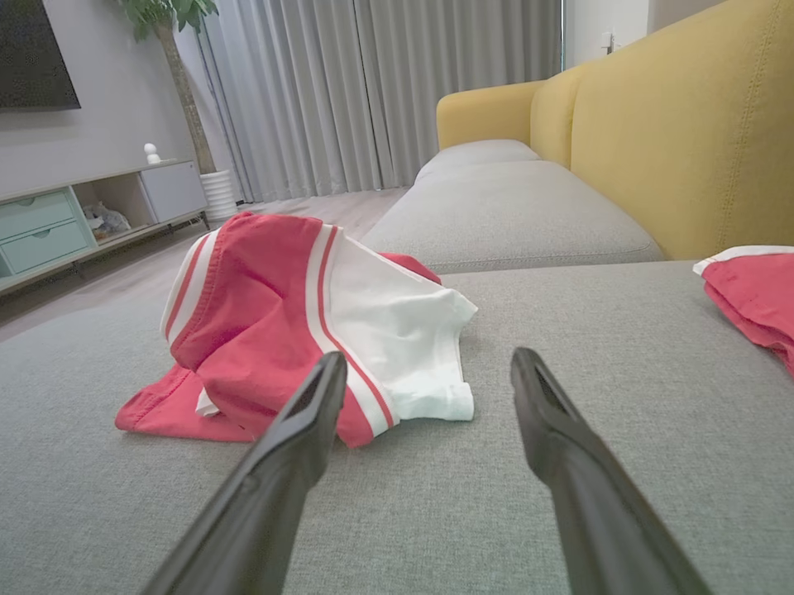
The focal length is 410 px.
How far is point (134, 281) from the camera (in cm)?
202.5
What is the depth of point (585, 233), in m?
0.681
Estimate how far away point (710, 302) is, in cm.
35.3
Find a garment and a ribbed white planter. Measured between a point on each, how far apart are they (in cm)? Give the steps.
Garment: pixel (284, 296), depth ≈ 27.0 cm
Ribbed white planter: pixel (218, 187), depth ≈ 313.6 cm
Offset in the image plane ≈ 185.4 cm
Depth offset = 313.6 - 27.0 = 286.6 cm
Total distance = √(offset in the image plane² + depth offset²) = √(185.4² + 286.6²) = 341.3 cm
